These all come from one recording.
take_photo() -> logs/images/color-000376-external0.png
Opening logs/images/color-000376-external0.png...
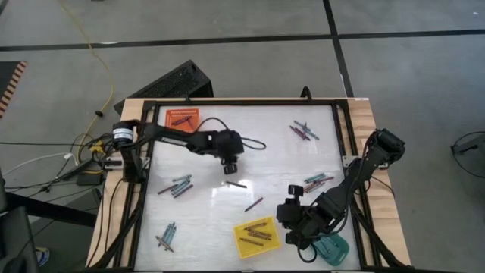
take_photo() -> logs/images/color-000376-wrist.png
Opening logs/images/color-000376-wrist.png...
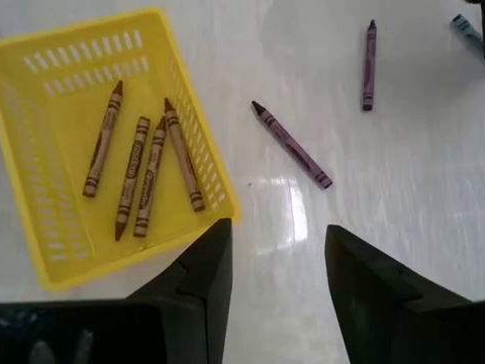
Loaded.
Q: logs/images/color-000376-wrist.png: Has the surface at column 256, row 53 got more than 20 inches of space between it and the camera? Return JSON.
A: {"result": false}
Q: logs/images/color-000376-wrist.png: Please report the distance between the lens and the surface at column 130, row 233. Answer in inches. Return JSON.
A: {"result_in": 9.2}
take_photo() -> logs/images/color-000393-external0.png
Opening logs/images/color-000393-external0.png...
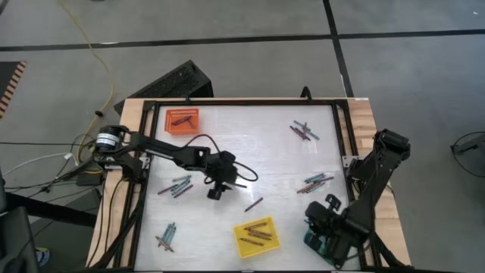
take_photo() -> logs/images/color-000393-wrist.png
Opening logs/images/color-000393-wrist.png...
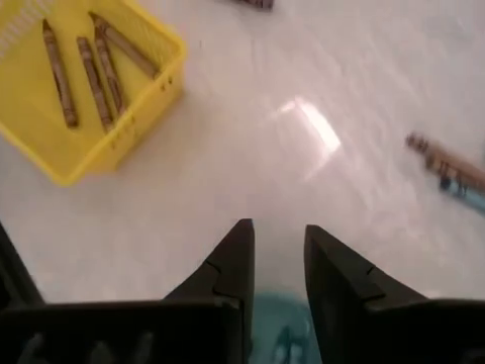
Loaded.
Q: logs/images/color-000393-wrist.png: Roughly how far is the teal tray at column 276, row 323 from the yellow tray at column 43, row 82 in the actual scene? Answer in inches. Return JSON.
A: {"result_in": 10.2}
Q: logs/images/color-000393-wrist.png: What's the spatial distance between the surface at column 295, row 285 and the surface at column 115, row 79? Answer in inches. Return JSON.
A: {"result_in": 8.1}
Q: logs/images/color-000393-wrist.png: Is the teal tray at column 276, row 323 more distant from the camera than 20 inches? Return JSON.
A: {"result": false}
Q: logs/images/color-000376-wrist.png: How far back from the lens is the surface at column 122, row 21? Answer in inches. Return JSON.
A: {"result_in": 8.7}
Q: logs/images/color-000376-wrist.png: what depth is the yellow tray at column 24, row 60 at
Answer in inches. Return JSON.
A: {"result_in": 8.5}
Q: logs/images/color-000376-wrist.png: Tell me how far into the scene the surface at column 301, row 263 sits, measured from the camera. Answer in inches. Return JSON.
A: {"result_in": 9.8}
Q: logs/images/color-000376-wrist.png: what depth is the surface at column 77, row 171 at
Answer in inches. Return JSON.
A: {"result_in": 9.5}
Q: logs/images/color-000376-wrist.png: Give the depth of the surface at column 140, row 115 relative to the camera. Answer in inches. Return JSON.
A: {"result_in": 10.2}
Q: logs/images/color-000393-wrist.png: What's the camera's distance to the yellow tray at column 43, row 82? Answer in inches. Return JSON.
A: {"result_in": 10.4}
